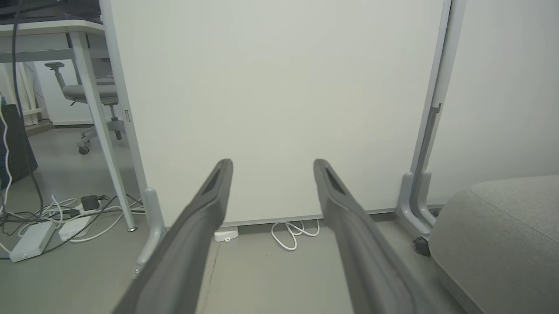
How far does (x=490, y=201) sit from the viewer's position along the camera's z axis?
0.471m

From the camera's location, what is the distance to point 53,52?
76.9 centimetres

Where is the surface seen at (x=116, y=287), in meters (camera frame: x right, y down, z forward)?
(-0.508, 0.428, 0.633)

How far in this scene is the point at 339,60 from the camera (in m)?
0.653

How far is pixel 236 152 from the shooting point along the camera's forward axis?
71.7cm

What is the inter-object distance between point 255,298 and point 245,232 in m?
0.282

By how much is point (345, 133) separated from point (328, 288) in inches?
19.37

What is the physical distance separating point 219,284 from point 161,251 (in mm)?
715

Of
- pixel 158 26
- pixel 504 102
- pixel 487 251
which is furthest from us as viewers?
pixel 504 102

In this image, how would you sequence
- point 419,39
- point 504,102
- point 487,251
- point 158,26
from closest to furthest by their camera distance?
1. point 487,251
2. point 158,26
3. point 419,39
4. point 504,102

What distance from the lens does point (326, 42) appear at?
0.631 meters

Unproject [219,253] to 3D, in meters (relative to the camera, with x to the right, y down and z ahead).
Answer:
(-0.217, 0.374, 0.764)

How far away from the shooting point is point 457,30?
2.157 feet

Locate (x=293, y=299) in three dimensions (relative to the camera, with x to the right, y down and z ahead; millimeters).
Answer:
(39, 429, 601)

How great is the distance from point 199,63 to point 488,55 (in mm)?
952

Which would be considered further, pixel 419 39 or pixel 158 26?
pixel 419 39

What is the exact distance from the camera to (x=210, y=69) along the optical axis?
62.2 cm

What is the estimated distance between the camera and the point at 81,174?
4.579 feet

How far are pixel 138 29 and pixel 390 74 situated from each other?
759 mm

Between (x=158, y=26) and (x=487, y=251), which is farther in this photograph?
(x=158, y=26)

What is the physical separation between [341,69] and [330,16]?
5.98 inches

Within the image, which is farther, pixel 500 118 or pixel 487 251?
pixel 500 118

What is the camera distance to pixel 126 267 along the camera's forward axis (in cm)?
70.2
